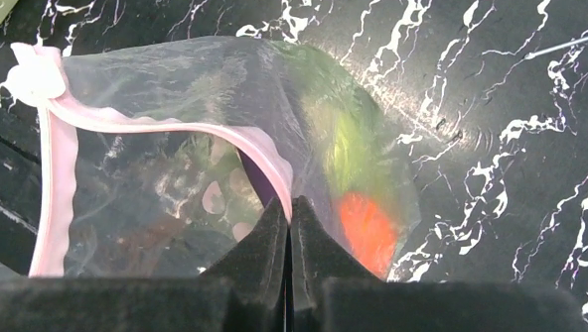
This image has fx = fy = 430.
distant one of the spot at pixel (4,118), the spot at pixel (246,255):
The spot at pixel (4,118)
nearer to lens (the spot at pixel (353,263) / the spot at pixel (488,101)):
The spot at pixel (353,263)
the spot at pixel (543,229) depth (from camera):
44 cm
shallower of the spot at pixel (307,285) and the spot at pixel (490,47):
The spot at pixel (307,285)
